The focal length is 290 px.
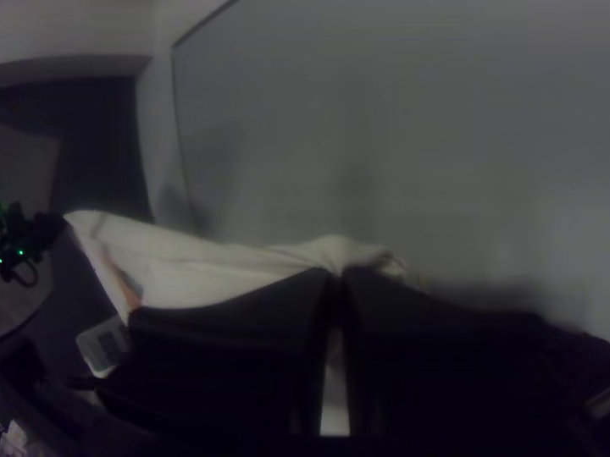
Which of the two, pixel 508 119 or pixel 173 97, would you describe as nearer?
pixel 508 119

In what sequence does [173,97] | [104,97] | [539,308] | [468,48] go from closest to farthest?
[468,48]
[539,308]
[173,97]
[104,97]

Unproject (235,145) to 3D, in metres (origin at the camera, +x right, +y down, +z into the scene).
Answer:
(-0.279, -0.319, 1.087)

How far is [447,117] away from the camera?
0.626 meters

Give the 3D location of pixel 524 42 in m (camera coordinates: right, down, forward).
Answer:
(0.519, -0.437, 0.440)

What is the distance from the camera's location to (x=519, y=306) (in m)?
0.647

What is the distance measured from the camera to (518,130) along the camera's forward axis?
53.2cm

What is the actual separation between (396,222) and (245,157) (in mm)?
612

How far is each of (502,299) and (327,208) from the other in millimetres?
610

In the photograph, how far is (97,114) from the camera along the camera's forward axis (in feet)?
4.825

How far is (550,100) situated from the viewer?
45.4 centimetres

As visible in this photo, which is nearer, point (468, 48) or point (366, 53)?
point (468, 48)

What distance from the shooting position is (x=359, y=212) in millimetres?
858

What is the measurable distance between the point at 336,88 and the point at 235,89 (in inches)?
17.80

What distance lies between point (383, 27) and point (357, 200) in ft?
1.680

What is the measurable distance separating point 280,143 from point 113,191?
1.383m

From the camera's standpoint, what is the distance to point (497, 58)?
49.8cm

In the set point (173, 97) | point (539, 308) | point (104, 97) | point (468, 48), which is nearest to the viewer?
point (468, 48)

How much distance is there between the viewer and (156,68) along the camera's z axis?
1.346m

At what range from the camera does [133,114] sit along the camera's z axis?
5.423 ft

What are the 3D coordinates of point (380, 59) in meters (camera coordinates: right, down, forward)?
(0.198, -0.456, 0.672)

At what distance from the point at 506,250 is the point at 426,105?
1.457 ft

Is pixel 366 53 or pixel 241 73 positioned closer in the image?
pixel 366 53
